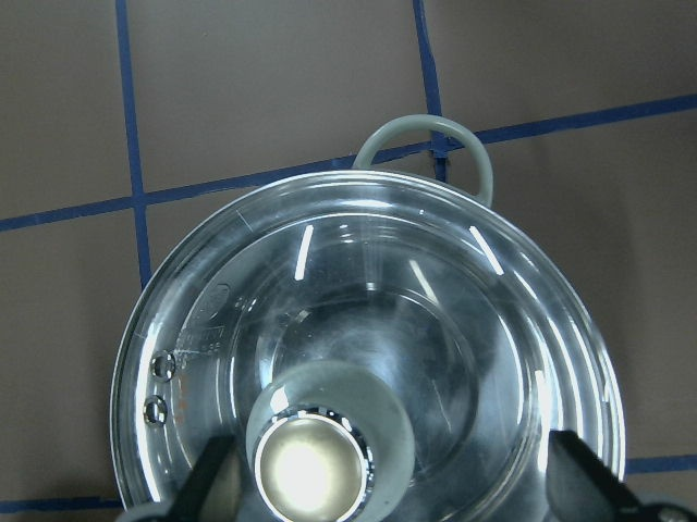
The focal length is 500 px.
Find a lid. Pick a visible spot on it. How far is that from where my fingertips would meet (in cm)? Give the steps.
Where the fingertips would meet: at (389, 446), depth ~ 16.0 cm
Lid: at (374, 283), depth ~ 31.5 cm
Ahead = object depth - fingertip depth = 31.5 - 16.0 = 15.5 cm
Right of the fingertips ~ 0.1 cm
Down from the fingertips ~ -4.4 cm
Distance = sqrt(ahead**2 + right**2 + down**2) = sqrt(15.5**2 + 0.1**2 + (-4.4)**2) = 16.1 cm
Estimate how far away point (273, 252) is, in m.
0.28
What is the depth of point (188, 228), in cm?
39.9
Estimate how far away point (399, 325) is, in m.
0.32
